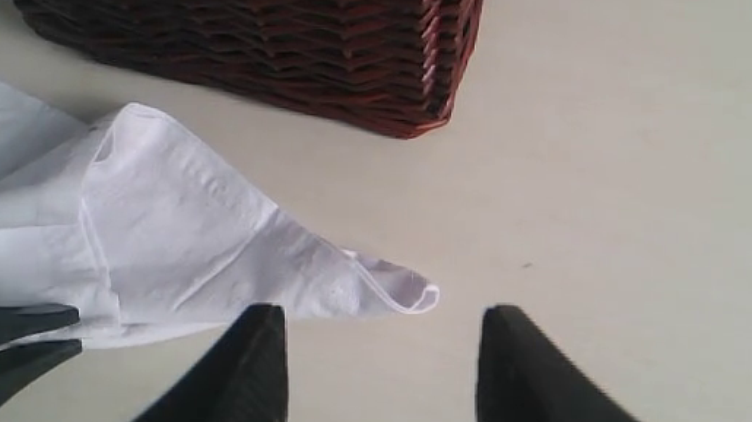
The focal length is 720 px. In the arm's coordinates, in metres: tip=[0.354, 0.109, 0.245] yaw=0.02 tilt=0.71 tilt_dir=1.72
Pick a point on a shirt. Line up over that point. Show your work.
Shirt: pixel (135, 215)
Spot straight below the gripper: (428, 399)
Offset right in the image ≈ -0.169 m
Offset up in the image ≈ 0.100 m
Image right, in the arm's axes = (cos(yaw), sin(yaw)) = (cos(0.02), sin(0.02)) = (1.000, 0.020)
Image up, in the arm's axes = (-sin(yaw), cos(yaw)) = (-0.020, 1.000)
Move = offset right × image right + offset up × image up = -0.169 × (1.000, 0.020) + 0.100 × (-0.020, 1.000) = (-0.171, 0.097) m
Target = tip + move = (0.354, 0.109) + (-0.171, 0.097) = (0.183, 0.206) m
Distance to move = √((-0.171)² + 0.097²) = 0.197 m
Lined up to begin with (within 0.02 m)? 0.197 ≥ 0.02, so no
